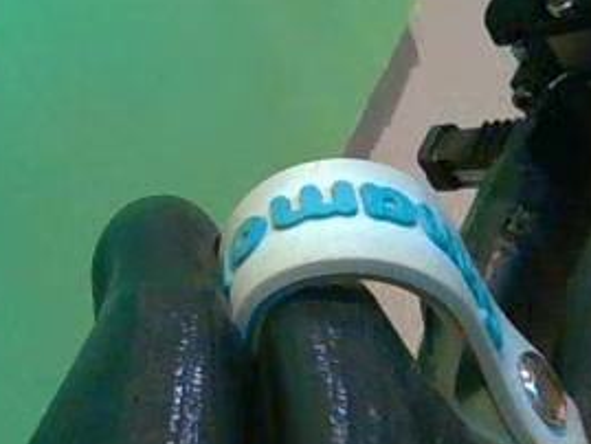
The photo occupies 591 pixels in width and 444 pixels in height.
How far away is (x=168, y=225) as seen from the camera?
0.299 ft

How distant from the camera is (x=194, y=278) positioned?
0.081m

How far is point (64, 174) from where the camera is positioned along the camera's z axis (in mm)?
334

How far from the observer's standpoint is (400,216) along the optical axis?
3.03 inches

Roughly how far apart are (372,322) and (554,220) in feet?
0.244

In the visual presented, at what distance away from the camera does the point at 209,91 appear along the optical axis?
1.365 ft

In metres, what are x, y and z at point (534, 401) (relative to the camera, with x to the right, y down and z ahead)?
(0.023, 0.017, 0.093)

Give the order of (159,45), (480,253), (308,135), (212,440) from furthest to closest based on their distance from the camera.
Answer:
(308,135) > (159,45) > (480,253) > (212,440)

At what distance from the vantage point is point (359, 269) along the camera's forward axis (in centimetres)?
7.5

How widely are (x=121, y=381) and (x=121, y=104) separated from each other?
0.998 feet

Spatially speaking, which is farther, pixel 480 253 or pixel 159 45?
pixel 159 45

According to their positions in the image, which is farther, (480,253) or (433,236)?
(480,253)

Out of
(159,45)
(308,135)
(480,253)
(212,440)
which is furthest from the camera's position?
(308,135)

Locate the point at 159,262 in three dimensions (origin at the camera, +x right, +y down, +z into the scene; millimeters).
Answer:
(-13, 4, 83)

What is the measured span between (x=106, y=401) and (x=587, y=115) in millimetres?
104

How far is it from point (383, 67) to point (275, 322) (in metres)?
0.515

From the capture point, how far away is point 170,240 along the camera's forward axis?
8.7 centimetres

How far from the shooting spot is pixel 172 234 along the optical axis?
89 mm

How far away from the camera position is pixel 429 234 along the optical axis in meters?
0.078

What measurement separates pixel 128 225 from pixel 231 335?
0.023m

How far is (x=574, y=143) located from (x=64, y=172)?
0.227 m

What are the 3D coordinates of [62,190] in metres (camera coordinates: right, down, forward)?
(-0.089, -0.011, 0.333)

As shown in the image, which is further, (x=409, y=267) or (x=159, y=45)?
(x=159, y=45)
